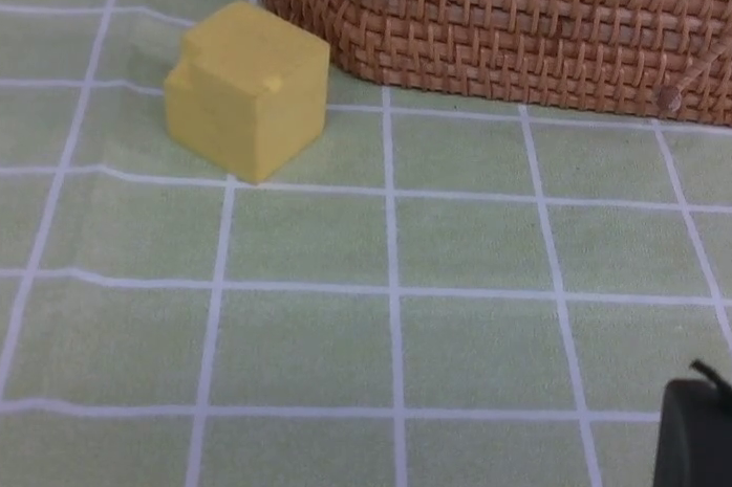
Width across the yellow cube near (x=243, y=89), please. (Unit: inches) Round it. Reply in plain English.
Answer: The estimated width of the yellow cube near (x=243, y=89) is 2 inches.
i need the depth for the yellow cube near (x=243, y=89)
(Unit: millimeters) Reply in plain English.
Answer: The yellow cube near (x=243, y=89) has a depth from the camera of 262 millimeters.
